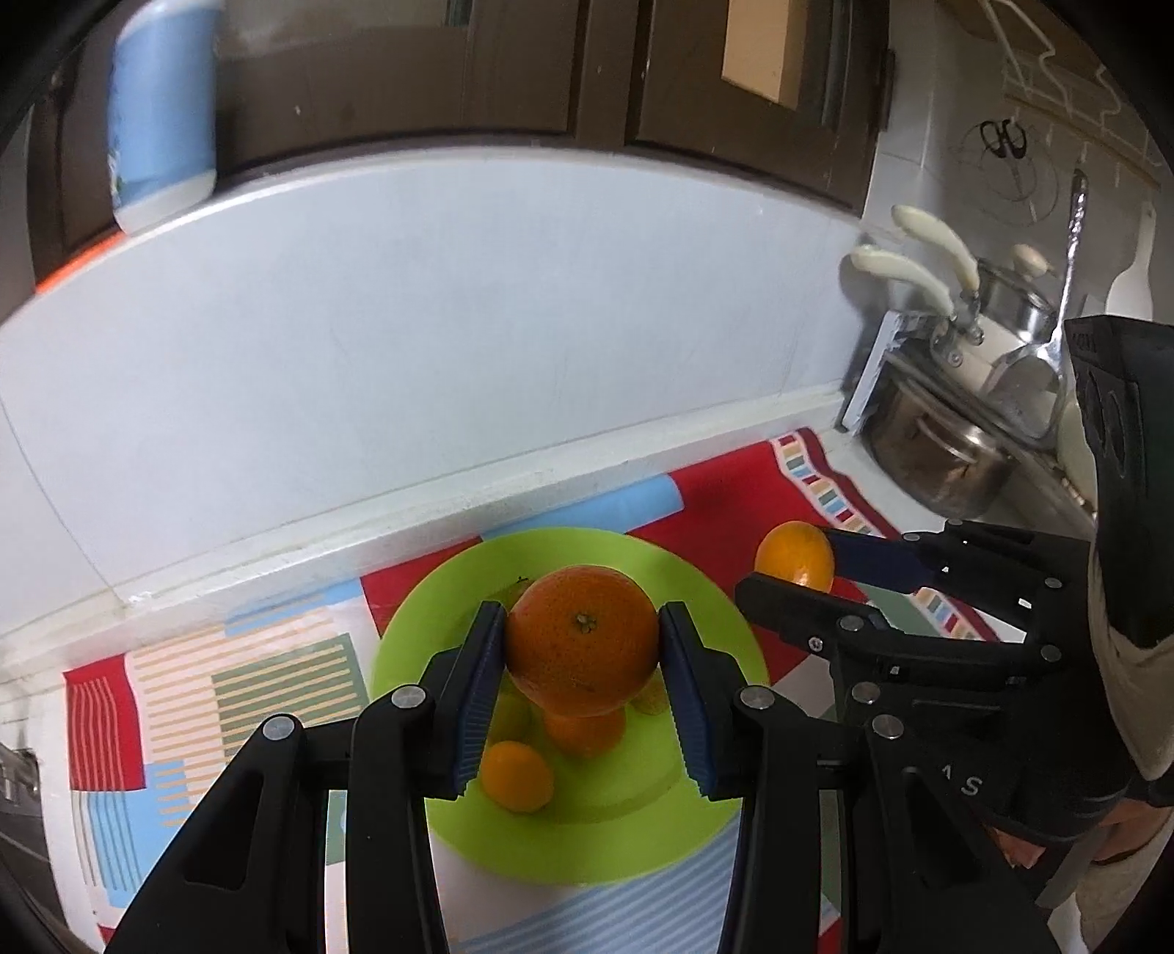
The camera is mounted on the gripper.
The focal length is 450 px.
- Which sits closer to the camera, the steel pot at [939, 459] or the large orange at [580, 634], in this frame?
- the large orange
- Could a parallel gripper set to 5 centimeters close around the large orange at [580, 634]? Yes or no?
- yes
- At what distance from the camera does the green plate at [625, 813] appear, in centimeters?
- 17.9 centimeters
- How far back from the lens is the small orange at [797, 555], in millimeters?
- 140 millimeters
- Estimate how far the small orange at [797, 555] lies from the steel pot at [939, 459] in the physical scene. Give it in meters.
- 0.365 meters
